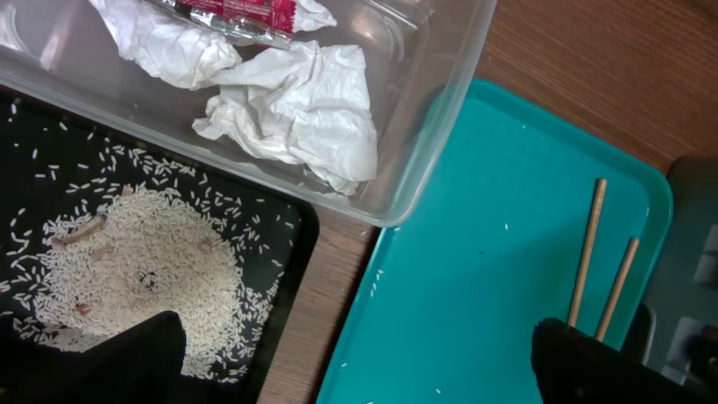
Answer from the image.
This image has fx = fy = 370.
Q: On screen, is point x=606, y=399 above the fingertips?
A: Nope
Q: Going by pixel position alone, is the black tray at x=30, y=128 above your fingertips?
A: Yep
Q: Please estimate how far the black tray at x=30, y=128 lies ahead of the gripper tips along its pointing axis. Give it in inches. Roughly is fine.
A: 7
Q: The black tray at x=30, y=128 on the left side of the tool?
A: Yep
